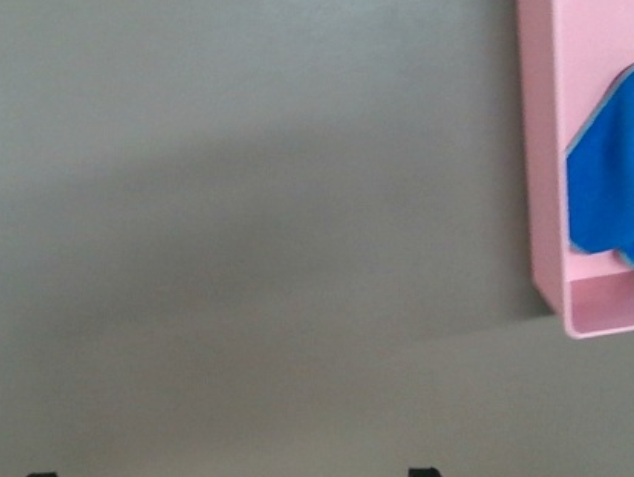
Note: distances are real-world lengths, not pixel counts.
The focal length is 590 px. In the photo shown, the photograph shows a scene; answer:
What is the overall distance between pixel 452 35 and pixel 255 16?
0.178 metres

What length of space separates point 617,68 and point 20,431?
72.9cm

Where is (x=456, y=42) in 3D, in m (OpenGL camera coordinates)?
(0.125, 0.177, -0.551)

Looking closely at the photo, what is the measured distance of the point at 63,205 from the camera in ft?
1.886

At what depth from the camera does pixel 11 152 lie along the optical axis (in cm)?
55.6

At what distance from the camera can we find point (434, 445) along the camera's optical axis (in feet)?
2.211

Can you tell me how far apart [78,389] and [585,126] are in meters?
0.589

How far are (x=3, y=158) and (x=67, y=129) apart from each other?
0.072 metres

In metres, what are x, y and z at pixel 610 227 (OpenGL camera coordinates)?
(0.283, 0.010, -0.591)

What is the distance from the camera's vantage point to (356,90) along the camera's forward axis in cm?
55.9

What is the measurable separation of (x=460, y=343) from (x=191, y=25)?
0.417 metres

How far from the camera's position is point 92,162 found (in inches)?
22.18

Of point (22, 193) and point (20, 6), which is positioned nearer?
point (20, 6)

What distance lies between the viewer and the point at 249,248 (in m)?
0.598

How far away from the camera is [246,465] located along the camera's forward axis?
2.207ft

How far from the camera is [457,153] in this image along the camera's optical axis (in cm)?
58.0

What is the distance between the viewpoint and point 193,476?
67.4 cm

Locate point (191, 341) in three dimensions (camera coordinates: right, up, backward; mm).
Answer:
(-135, -111, -625)

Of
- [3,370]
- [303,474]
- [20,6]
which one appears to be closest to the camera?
[20,6]

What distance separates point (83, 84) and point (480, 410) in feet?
1.755

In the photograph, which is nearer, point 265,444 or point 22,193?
point 22,193

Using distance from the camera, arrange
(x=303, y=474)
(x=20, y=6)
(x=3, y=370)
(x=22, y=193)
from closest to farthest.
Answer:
(x=20, y=6), (x=22, y=193), (x=3, y=370), (x=303, y=474)

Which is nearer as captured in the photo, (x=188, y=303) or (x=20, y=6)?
(x=20, y=6)
